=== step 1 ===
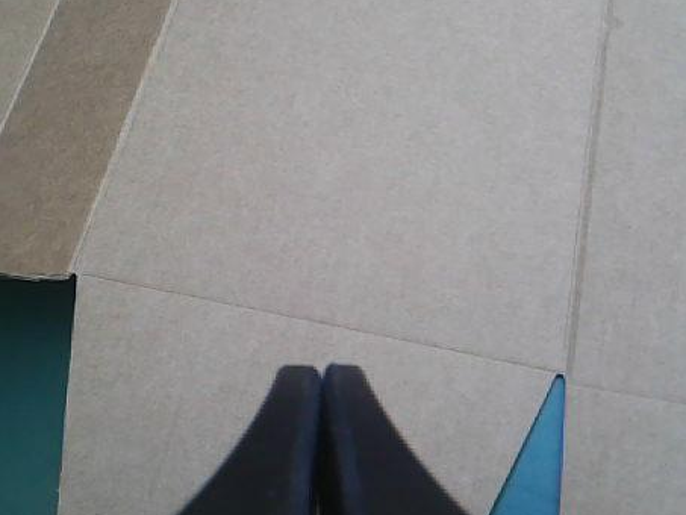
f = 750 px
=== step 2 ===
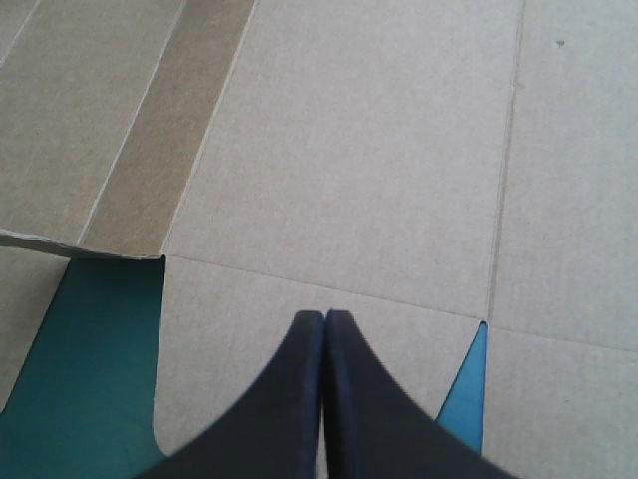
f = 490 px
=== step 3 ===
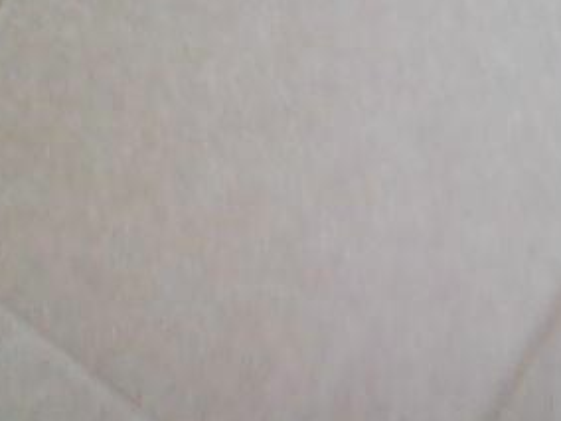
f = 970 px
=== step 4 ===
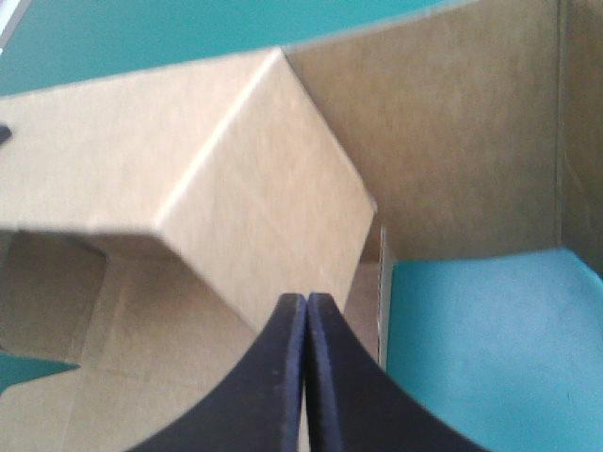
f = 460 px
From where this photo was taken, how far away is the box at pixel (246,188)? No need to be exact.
0.19 metres
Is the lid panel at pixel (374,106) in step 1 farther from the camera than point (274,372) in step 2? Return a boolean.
True
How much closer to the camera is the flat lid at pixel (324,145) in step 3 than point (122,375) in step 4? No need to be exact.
0.11 metres
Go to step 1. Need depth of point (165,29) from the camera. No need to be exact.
0.35 metres
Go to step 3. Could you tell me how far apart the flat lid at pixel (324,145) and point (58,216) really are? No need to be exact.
0.08 metres
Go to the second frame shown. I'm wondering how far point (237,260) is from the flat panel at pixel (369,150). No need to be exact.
0.11 metres
